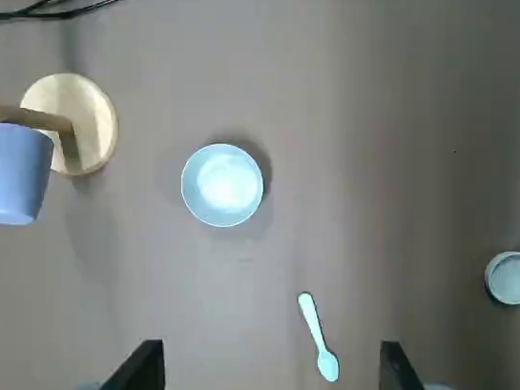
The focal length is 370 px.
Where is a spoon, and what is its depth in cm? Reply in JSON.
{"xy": [318, 337], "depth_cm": 61.1}
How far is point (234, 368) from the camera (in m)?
0.626
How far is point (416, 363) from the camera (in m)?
0.618
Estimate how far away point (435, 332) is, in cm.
60.8
